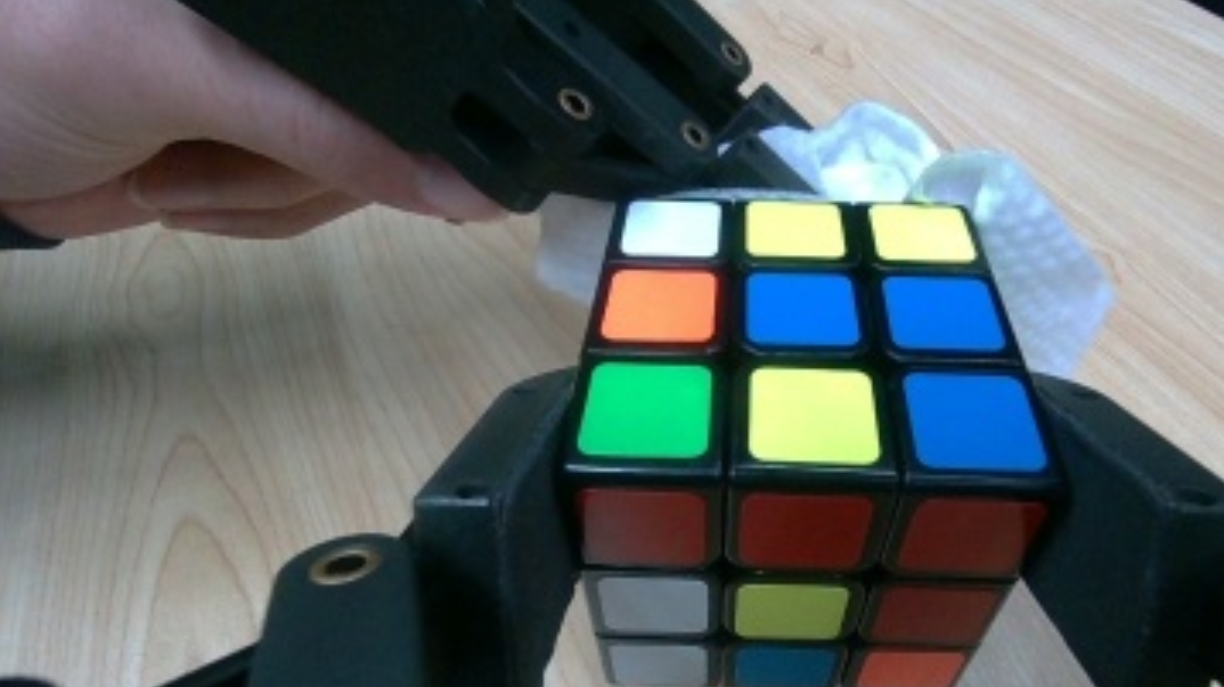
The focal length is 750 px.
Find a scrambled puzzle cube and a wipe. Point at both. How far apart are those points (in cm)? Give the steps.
Scrambled puzzle cube: at (812, 439), depth ≈ 7.8 cm
Wipe: at (1003, 240), depth ≈ 12.9 cm
Difference across the image ≈ 5.1 cm
Depth difference = 12.9 − 7.8 = 5.1 cm
Distance = √(difference across the image² + depth difference²) = √(5.1² + 5.1²) = 7.2 cm
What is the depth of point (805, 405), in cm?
8.1
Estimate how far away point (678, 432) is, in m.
0.078
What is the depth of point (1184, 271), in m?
0.250
